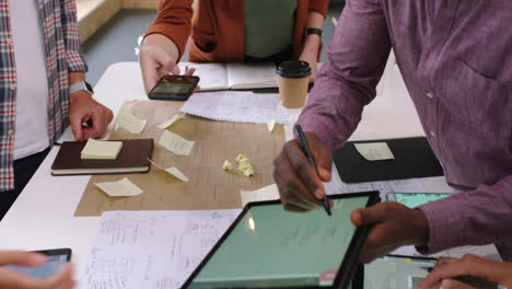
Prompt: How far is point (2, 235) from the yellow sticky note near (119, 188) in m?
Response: The distance is about 0.21 metres.

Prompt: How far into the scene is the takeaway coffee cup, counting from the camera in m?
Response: Roughly 1.41 metres from the viewpoint.

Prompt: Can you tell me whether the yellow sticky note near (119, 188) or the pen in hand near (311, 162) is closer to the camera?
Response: Looks like the pen in hand.

